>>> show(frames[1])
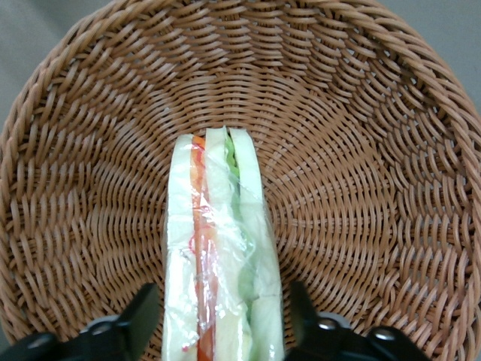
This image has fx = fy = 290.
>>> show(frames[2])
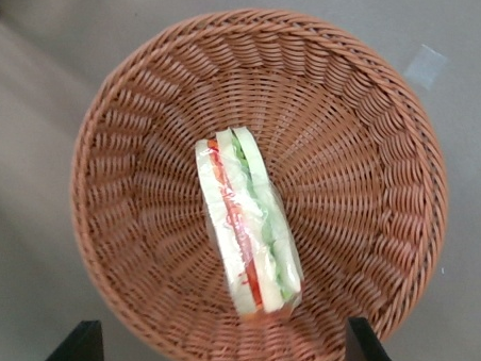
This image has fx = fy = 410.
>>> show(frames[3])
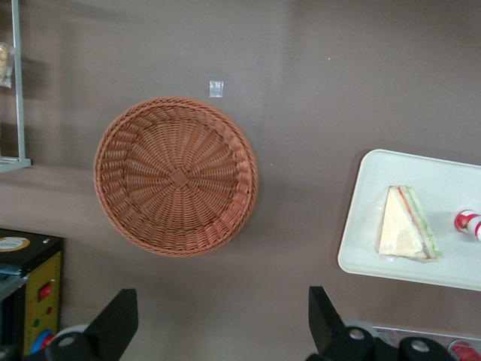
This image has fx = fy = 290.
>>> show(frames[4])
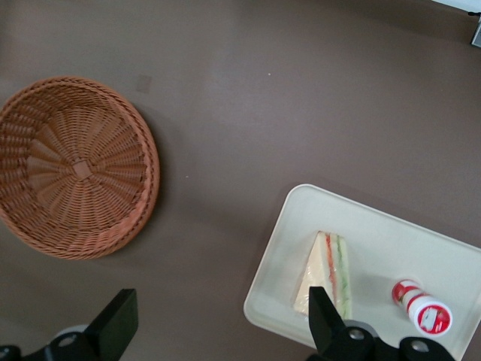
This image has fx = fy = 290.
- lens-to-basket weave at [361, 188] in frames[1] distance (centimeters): 19.6
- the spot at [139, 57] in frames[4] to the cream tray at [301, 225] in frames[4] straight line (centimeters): 39.9
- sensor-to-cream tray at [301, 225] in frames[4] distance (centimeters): 49.9
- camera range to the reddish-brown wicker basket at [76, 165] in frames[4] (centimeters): 50.3
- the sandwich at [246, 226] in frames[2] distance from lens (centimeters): 28.0
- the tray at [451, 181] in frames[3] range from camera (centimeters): 58.7
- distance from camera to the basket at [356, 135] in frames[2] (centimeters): 33.9
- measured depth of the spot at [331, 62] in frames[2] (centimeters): 30.6
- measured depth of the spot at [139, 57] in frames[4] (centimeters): 49.7
